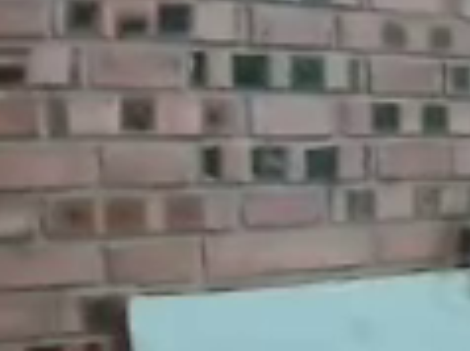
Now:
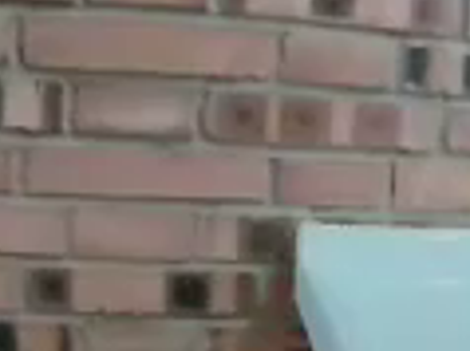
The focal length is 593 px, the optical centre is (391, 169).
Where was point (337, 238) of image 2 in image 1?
[160, 308]
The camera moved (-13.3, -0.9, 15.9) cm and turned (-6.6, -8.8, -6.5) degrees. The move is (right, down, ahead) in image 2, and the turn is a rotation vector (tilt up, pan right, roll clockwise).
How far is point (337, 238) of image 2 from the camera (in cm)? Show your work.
In image 1: (160, 308)
Lens distortion: too large to triangulate
Depth by eye ≈ 58.8 cm
